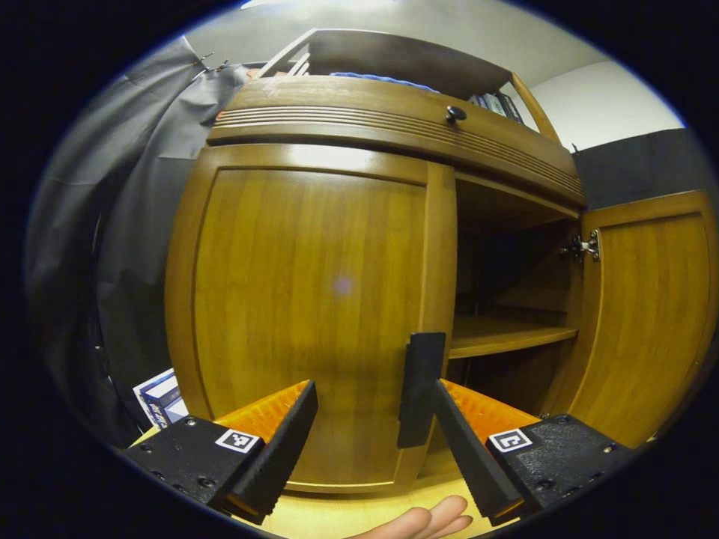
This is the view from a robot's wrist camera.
- I'd like the distance from the camera to the shelf seen at 511,336. [metres] A rough figure will do. Format: JSON
- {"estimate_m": 0.27}
- Does the dark knob seen at 455,114 sit beyond the 0.1 m mark from the camera? Format: JSON
- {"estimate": true}
- Say which is more distant from the camera: point 553,245 or point 377,403. Format: JSON
- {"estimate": "point 553,245"}
- The shelf seen at 511,336 to the dark knob seen at 455,114, how far in metres? A rough figure will do. Format: JSON
- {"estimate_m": 0.33}
- What distance is point 255,229 from the camera at in metres? A rough figure will do. Format: JSON
- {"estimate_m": 0.18}
- How far away does point 187,242 sit from the point where this was shot in metres? A rough figure will do. Format: JSON
- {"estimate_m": 0.17}
- Could you estimate how far point 248,150 is from the camera in metres? A rough figure will do. Format: JSON
- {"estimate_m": 0.18}
- Distance of point 537,379 from the lens in metres? A rough figure will do. Format: JSON
- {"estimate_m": 0.33}
